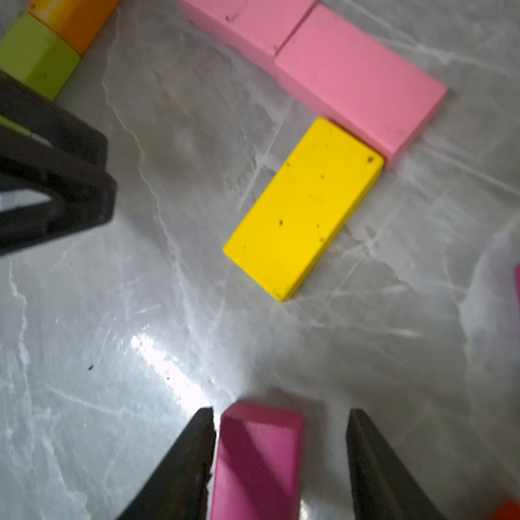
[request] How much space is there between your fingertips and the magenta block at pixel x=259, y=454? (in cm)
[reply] About 1.3 cm.
